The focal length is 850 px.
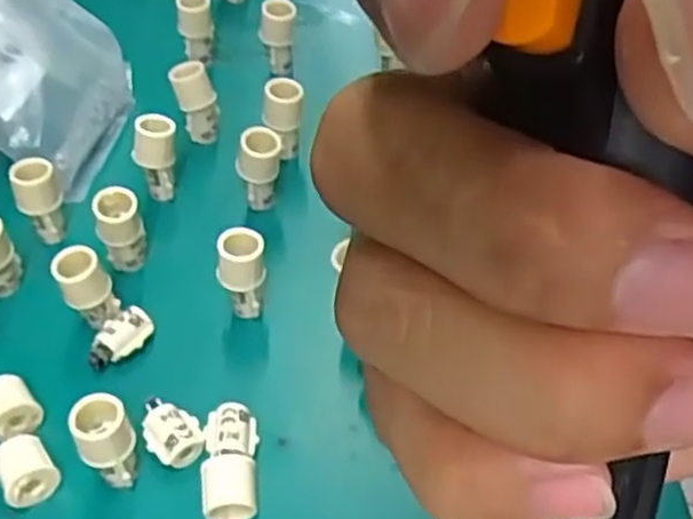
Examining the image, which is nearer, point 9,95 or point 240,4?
point 9,95

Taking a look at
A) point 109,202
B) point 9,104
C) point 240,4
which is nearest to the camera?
point 109,202

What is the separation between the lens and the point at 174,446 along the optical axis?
1.052 ft

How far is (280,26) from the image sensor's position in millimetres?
463

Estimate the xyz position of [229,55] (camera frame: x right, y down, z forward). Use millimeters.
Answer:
(-71, -124, 517)

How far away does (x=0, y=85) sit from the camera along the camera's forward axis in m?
0.416

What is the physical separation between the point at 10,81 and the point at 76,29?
53mm

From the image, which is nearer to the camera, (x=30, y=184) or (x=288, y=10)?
(x=30, y=184)

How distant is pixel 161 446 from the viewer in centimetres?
32.2

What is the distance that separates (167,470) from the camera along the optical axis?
32.2 centimetres

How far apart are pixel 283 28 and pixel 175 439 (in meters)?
0.244

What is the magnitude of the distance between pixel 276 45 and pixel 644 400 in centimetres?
40.0

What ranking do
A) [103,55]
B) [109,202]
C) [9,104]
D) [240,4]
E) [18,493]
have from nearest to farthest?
[18,493] < [109,202] < [9,104] < [103,55] < [240,4]

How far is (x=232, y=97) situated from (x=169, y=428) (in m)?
0.241

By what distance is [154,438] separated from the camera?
0.325m

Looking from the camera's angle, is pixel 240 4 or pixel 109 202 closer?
pixel 109 202

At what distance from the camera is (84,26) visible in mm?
455

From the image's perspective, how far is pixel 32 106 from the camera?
0.416m

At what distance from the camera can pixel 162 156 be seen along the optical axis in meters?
0.403

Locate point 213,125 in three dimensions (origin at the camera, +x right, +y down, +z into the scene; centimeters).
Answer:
(-7.0, -7.1, 44.6)

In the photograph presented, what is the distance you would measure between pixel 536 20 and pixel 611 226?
2.3 centimetres

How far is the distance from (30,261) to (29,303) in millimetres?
21

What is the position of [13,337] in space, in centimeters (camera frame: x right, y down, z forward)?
(-15.4, 3.6, 39.3)
